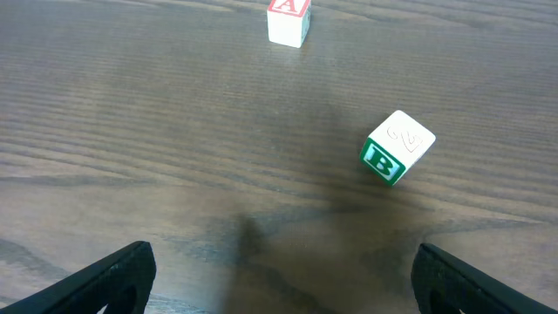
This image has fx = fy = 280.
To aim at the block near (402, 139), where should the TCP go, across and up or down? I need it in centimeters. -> right 7.5, up 0.6
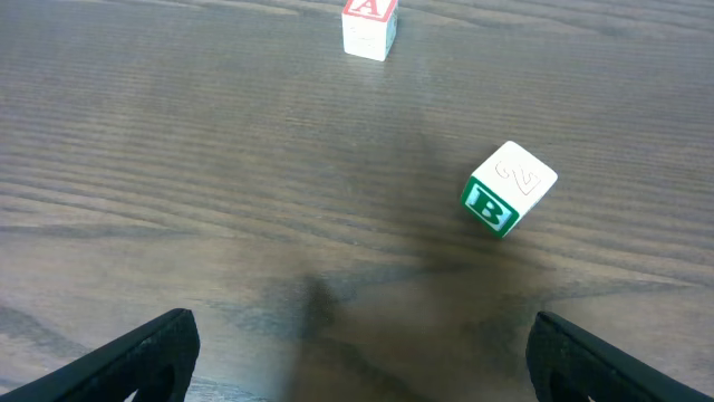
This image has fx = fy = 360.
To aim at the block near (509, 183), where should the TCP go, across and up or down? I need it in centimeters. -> right 7.1, up 0.5
